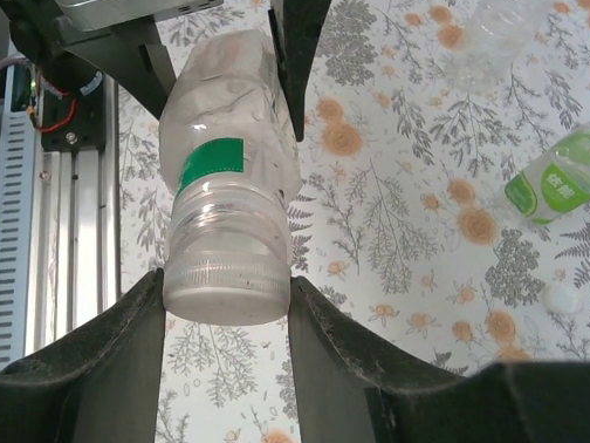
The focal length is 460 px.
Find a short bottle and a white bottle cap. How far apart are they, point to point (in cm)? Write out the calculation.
Short bottle: at (227, 145), depth ≈ 17.1 cm
White bottle cap: at (563, 298), depth ≈ 45.9 cm
Difference in the image plane ≈ 35.0 cm
Depth difference = 45.9 − 17.1 = 28.8 cm
Distance = √(difference in the image plane² + depth difference²) = √(35.0² + 28.8²) = 45.3 cm
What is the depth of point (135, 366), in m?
0.099
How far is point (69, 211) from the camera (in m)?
0.494
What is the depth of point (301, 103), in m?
0.234
